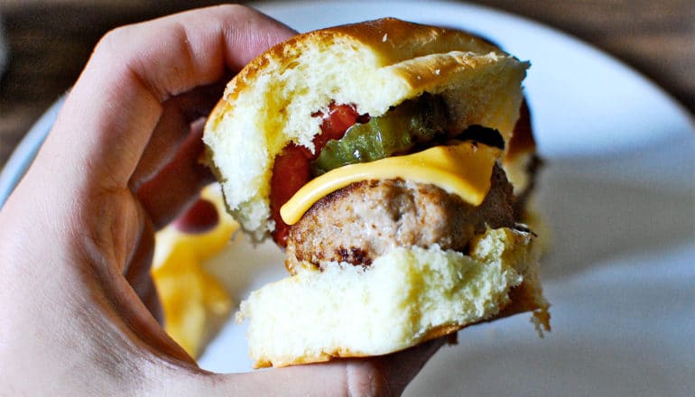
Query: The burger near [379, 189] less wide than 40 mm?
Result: No.
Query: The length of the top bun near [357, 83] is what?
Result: 70 mm.
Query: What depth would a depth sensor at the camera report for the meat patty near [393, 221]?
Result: 187 mm.
